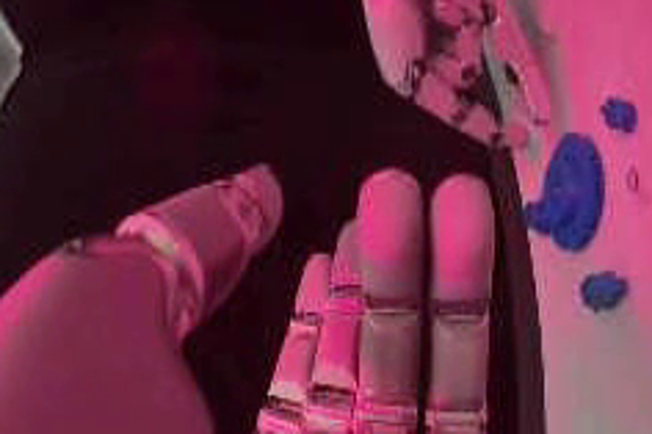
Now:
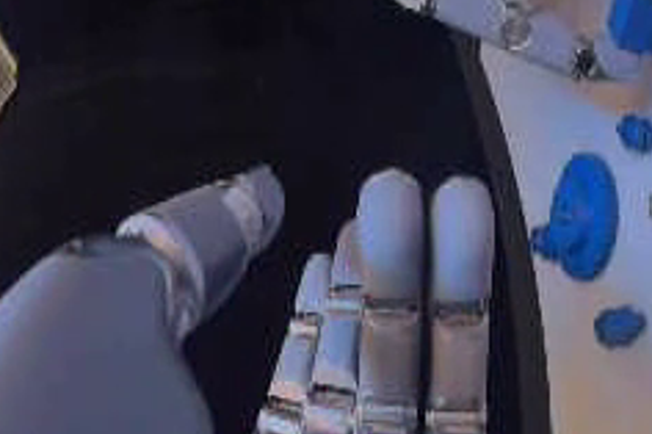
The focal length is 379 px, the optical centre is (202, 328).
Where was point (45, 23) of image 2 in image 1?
[49, 8]
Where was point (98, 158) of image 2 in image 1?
[104, 141]
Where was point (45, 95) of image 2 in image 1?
[51, 79]
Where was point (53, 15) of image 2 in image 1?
out of view
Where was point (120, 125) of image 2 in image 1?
[126, 108]
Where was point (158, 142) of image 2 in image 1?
[165, 124]
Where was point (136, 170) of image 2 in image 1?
[143, 152]
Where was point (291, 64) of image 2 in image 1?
[296, 48]
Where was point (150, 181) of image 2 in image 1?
[157, 162]
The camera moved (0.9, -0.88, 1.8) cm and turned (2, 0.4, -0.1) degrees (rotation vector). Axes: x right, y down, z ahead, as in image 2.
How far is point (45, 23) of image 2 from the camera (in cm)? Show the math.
Match in image 1: (49, 8)
Lens distortion: too large to triangulate
Depth ≈ 142.2 cm
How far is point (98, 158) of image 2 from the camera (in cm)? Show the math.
Match in image 1: (104, 141)
Lens distortion: too large to triangulate
Depth ≈ 98.9 cm
